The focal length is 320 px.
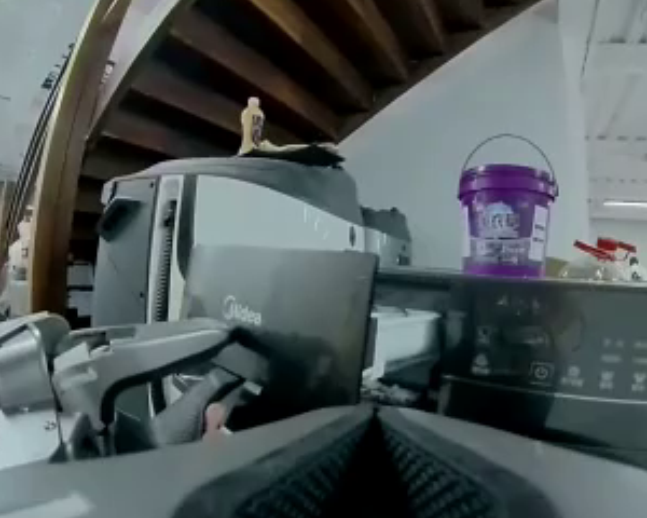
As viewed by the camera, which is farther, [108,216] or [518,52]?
[518,52]

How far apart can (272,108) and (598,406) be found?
6.019 feet

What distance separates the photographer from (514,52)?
57.85 inches

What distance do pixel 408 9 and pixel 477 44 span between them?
557 mm

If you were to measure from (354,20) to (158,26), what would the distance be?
84.4cm

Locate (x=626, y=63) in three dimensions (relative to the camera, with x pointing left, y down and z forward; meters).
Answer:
(-2.289, -1.536, 1.596)

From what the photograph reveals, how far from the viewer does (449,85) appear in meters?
1.666

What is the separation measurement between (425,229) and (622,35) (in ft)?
7.197

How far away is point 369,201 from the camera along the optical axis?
75.89 inches

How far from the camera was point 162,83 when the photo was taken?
4.160 ft

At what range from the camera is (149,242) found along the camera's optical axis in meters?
0.711

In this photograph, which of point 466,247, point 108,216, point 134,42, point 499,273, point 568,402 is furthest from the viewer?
point 134,42

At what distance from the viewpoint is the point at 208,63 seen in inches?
50.75

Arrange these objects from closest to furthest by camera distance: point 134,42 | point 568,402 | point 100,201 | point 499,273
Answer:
point 568,402
point 499,273
point 134,42
point 100,201

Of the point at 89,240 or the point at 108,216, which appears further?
the point at 89,240

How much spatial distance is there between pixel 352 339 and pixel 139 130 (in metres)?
1.702

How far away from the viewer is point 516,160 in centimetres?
150.5

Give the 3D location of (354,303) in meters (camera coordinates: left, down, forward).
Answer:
(-0.016, 0.022, 0.163)

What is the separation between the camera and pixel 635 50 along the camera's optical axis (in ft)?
4.963

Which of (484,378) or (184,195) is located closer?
(484,378)

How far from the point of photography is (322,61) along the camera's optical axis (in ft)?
4.667

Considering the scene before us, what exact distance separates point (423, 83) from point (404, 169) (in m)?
0.561

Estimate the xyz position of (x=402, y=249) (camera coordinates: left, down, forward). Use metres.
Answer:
(-0.363, -0.045, 1.469)
